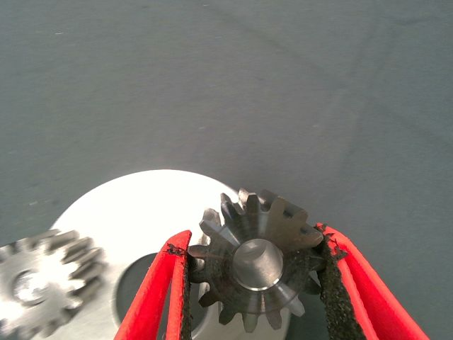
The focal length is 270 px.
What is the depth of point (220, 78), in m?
0.164
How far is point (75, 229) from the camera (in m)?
0.143
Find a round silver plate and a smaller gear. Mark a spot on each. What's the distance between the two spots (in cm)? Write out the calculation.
Round silver plate: pixel (142, 205), depth ≈ 15.0 cm
Smaller gear: pixel (258, 265), depth ≈ 8.0 cm
Difference in the image plane ≈ 5.8 cm
Depth difference = 15.0 − 8.0 = 7.0 cm
Total distance = √(difference in the image plane² + depth difference²) = √(5.8² + 7.0²) = 9.1 cm
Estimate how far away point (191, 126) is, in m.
0.161
